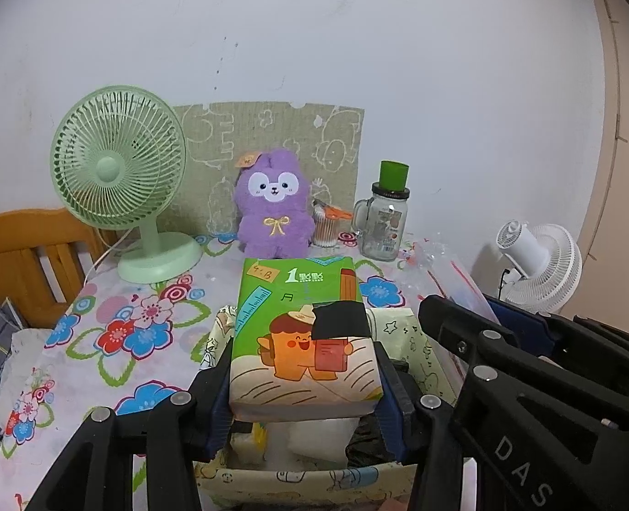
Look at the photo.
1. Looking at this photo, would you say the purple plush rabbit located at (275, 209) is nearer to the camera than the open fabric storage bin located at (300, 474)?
no
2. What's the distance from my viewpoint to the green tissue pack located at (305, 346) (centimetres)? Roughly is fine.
10 cm
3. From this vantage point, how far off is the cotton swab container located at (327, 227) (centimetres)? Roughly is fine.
56 cm
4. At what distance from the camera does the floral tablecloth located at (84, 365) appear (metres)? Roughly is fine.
0.26 m
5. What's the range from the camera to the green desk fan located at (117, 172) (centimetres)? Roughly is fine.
30 cm
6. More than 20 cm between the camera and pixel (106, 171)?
yes
